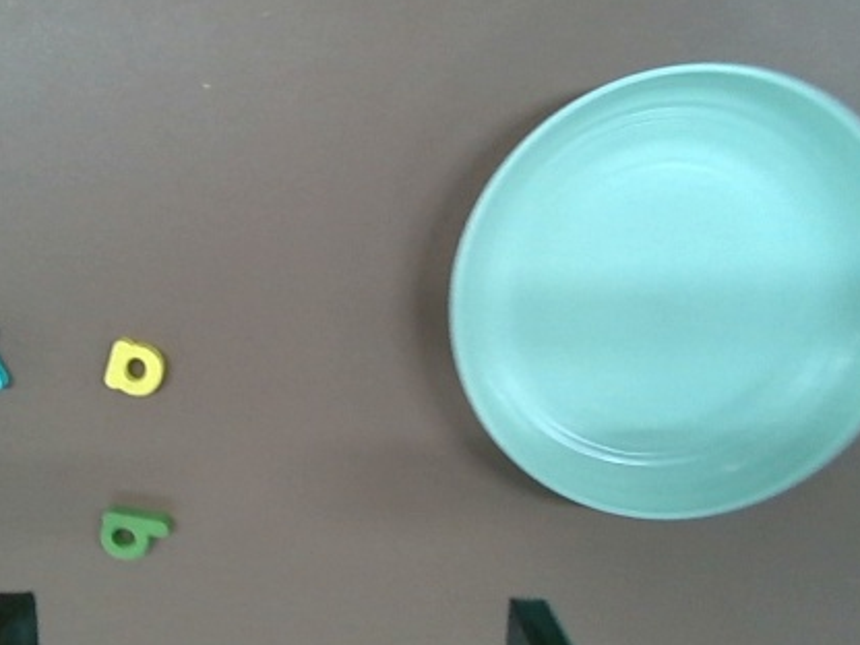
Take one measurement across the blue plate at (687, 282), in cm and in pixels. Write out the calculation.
True span ~ 19.9 cm
Edges: (687, 67), (687, 515)
Apparent span = 515 - 67 = 448 px
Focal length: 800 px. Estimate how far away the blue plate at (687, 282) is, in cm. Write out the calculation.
Depth = focal length * true span / apparent span = 800 * 19.9 / 448 = 35.5 cm
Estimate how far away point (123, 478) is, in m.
0.395
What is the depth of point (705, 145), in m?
0.345
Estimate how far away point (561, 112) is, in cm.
32.4
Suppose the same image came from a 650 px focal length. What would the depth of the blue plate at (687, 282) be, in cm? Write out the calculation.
Depth = focal length * true span / apparent span = 650 * 19.9 / 448 = 28.9 cm
